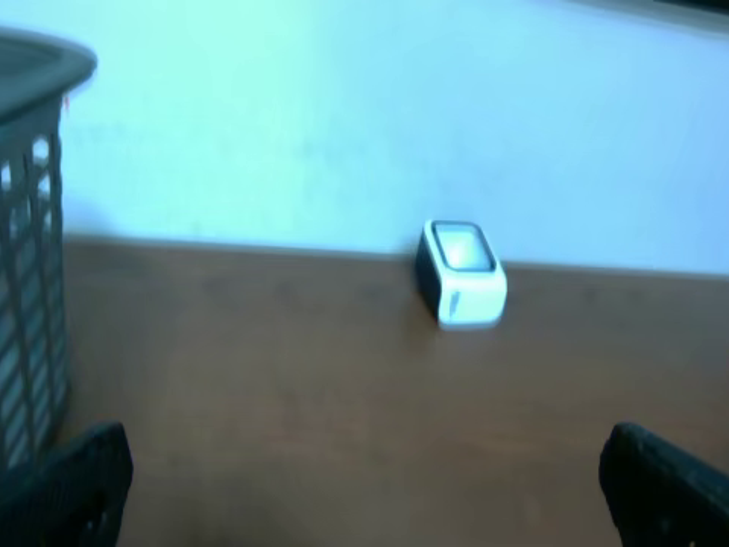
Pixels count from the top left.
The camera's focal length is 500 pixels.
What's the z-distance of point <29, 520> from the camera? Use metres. 0.069
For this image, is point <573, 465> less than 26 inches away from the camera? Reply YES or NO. YES
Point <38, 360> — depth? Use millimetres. 307
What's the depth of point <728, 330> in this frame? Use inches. 27.8
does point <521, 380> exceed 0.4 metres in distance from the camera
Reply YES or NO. YES
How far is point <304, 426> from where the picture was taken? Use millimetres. 429
